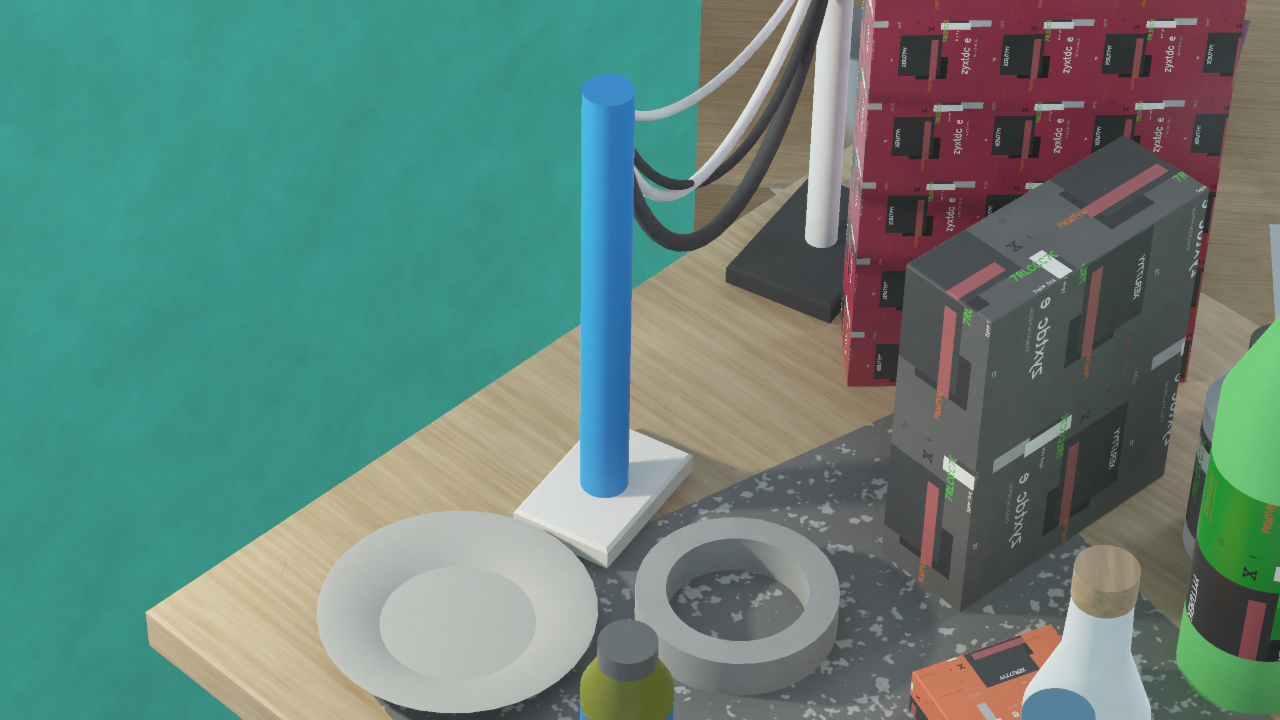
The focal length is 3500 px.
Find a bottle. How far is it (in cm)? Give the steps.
Pixel: (627, 676)
Opposite edges: (586, 669), (667, 669)
Size in pixels = 667 - 586 = 81 px
Real size: about 4.0 cm
Distance = focal length * real size / size in pixels = 3500 * 4.0 / 81 = 172.8 cm
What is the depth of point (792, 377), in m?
2.011
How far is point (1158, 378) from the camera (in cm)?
188.8
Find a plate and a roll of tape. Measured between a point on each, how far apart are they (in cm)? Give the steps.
Plate: at (457, 611), depth: about 186.2 cm
Roll of tape: at (743, 553), depth: about 188.5 cm
Gap in the image plane: about 15.6 cm
Depth gap = 188.5 - 186.2 = 2.3 cm
Straight-line distance = sqrt(gap in the image plane^2 + depth gap^2) = sqrt(15.6^2 + 2.3^2) = 15.8 cm
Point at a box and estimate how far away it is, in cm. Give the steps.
Pixel: (1040, 369)
Opposite edges: (1001, 583), (1066, 169)
Size in pixels = sqrt((1066 - 1001)^2 + (583 - 169)^2) = 419 px
Real size: about 23.0 cm
Distance = focal length * real size / size in pixels = 3500 * 23.0 / 419 = 192.1 cm
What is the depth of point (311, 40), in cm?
202.2
